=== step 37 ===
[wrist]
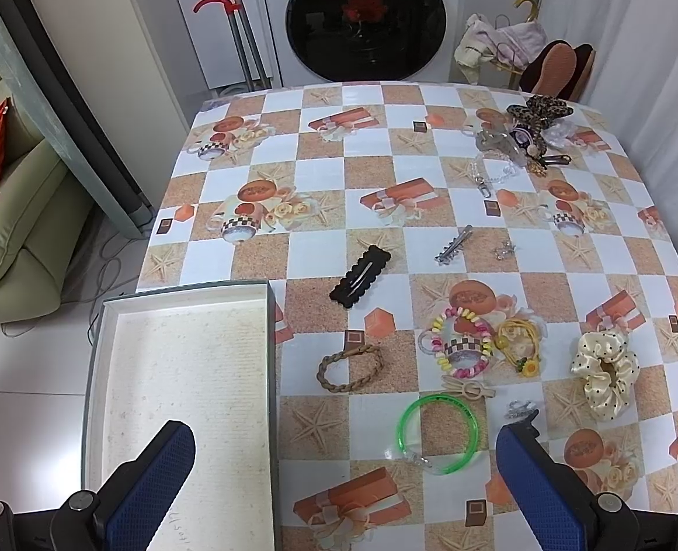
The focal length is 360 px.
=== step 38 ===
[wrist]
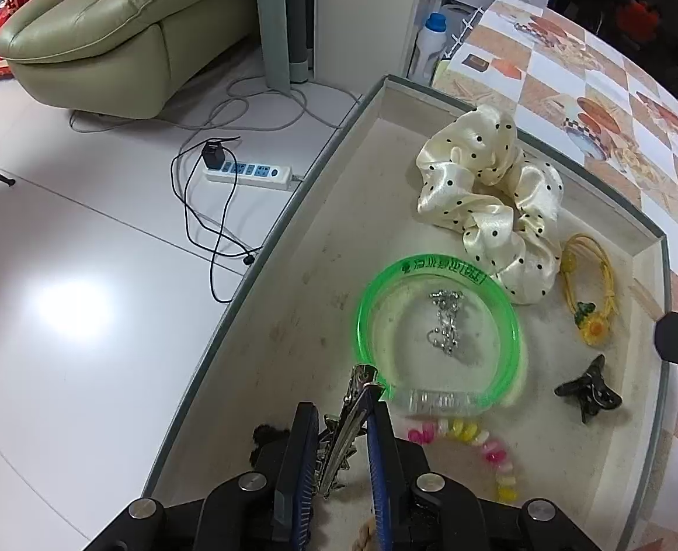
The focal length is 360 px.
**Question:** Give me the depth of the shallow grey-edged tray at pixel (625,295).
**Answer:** 18.1 centimeters.

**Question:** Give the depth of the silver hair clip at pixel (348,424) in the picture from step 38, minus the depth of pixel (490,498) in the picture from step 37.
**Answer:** -15.4 centimeters.

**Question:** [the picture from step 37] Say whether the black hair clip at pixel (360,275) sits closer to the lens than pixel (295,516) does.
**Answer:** Nope.

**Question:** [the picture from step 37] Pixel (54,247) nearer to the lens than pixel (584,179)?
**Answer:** Nope.

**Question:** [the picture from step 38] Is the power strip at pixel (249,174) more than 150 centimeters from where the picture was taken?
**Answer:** Nope.

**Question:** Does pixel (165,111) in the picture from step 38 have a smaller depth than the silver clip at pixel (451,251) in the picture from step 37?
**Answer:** Nope.

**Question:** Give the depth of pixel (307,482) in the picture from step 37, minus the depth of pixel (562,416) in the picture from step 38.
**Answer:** 13.8 centimeters.

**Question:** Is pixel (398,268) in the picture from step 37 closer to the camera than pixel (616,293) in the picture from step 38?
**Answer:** Nope.

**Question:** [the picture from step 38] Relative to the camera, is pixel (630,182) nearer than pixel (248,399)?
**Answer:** Nope.

